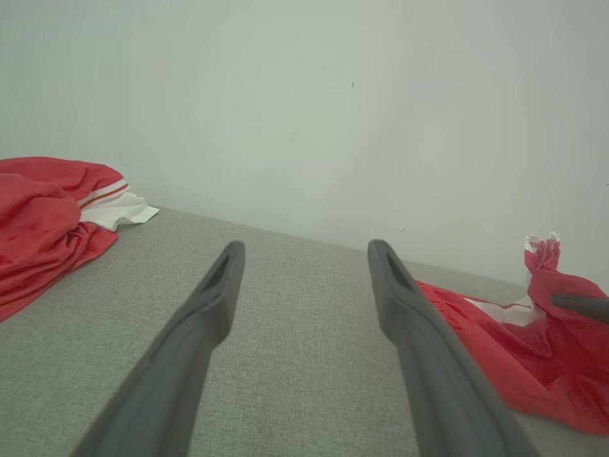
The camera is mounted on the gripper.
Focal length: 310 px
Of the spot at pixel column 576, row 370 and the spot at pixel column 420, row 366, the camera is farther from the spot at pixel column 576, row 370.
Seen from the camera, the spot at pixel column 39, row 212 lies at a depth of 28 cm.
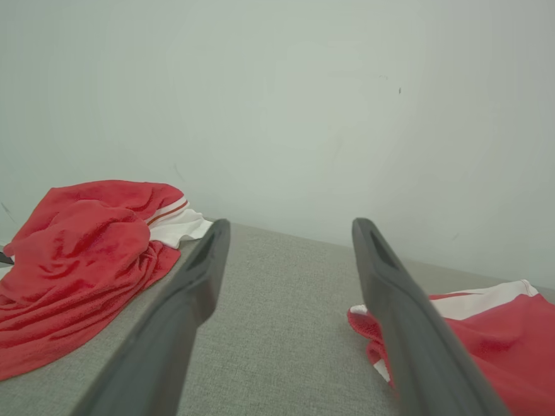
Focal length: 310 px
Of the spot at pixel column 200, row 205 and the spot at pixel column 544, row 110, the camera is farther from the spot at pixel column 200, row 205.
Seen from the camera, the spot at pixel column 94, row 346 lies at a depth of 25 cm.
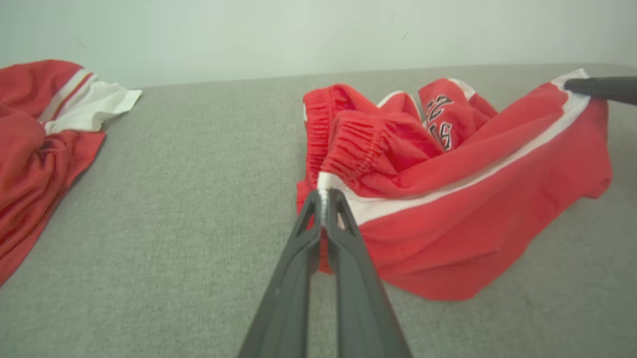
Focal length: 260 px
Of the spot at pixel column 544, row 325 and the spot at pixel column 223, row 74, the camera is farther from the spot at pixel column 223, row 74.
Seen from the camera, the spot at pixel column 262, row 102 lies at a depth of 31 cm.
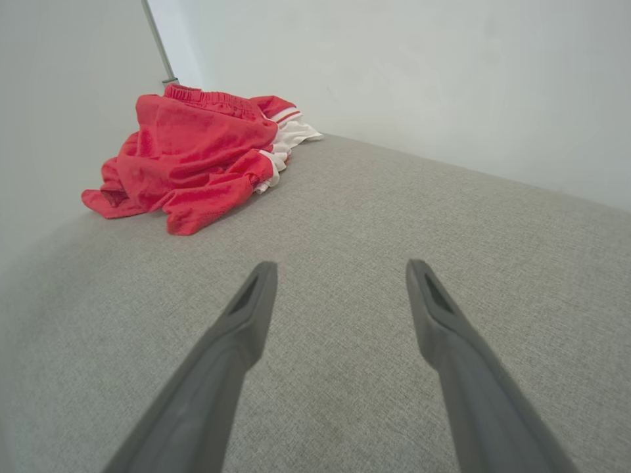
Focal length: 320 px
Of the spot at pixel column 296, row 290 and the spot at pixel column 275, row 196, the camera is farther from the spot at pixel column 275, row 196.
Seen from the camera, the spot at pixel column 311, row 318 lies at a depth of 22 cm.
